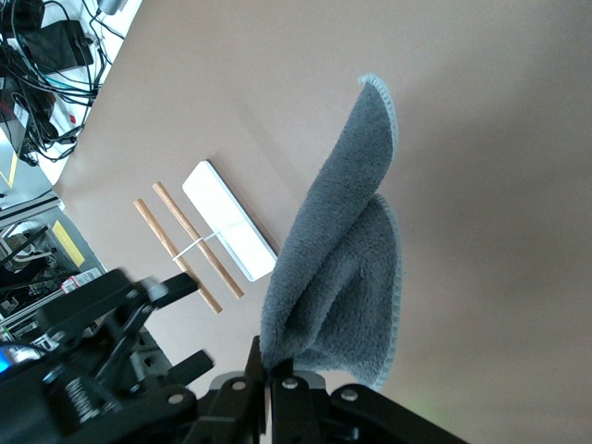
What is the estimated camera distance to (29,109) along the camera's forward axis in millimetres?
852

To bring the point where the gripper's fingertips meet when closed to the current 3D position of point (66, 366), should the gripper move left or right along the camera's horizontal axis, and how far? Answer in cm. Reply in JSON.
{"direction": "left", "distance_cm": 14.3}

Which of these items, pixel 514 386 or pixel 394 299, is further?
pixel 514 386

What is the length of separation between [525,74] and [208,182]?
504mm

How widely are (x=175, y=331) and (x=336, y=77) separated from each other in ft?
2.76

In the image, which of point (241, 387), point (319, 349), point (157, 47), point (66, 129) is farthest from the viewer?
point (66, 129)

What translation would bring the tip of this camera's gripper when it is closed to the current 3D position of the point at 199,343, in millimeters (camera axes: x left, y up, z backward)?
(254, -262, -790)

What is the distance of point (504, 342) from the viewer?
46.7 centimetres

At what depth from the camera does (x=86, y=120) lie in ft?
2.70

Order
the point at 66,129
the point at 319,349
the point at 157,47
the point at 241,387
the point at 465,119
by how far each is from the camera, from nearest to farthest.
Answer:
the point at 241,387, the point at 319,349, the point at 465,119, the point at 157,47, the point at 66,129

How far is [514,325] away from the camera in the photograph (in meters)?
0.45

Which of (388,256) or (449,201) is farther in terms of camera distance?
(449,201)

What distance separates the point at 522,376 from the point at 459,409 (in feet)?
0.41

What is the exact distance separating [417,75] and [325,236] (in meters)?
0.33

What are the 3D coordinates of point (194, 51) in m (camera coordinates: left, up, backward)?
(0.165, 0.274, -0.565)

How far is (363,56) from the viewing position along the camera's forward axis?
0.42 meters

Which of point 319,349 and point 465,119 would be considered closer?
point 319,349

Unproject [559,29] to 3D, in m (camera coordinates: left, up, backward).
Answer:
(-0.233, 0.174, -0.318)

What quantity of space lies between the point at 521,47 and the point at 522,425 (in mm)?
490

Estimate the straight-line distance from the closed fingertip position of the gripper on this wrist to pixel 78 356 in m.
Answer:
0.16

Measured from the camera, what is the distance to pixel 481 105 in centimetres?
37.4

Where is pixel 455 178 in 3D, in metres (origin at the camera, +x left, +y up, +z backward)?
(-0.185, 0.053, -0.419)

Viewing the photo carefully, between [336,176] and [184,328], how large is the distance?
3.079ft

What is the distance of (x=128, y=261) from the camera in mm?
1011

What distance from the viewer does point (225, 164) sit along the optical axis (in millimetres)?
628

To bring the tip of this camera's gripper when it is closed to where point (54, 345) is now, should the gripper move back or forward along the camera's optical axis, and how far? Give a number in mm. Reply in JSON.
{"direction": "forward", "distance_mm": 81}

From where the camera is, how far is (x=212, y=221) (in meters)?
0.70
